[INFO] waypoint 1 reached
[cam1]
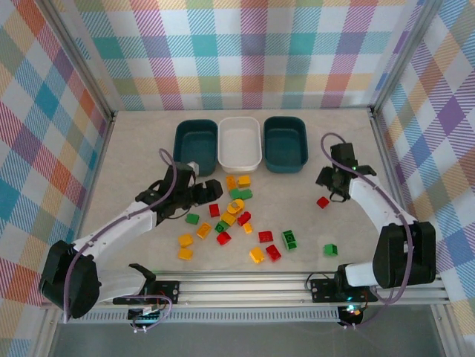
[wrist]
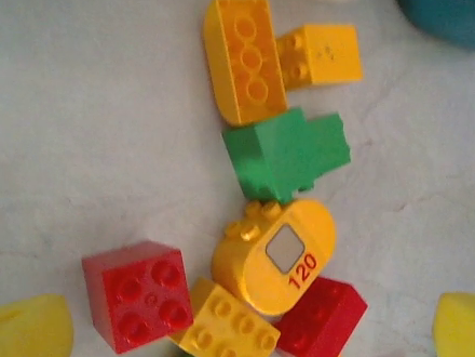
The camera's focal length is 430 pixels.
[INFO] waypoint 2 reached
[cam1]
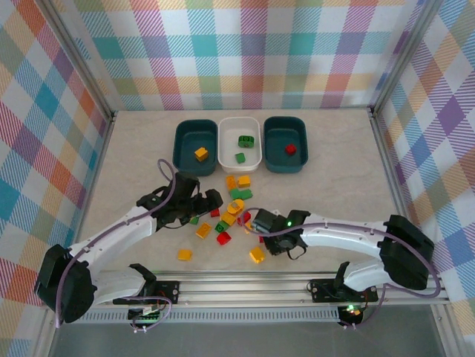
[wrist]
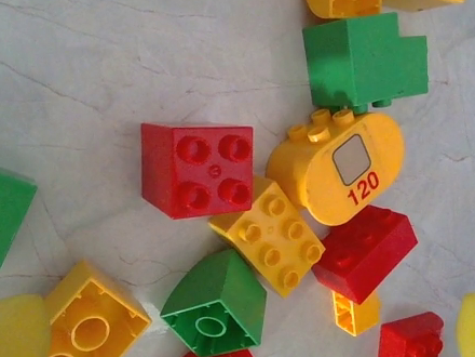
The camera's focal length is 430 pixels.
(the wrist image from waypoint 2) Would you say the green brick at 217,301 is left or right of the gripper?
left

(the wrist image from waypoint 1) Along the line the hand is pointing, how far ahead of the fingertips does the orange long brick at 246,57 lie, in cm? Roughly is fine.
15

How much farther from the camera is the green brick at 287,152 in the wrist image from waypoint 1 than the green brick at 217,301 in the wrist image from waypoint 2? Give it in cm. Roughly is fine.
4

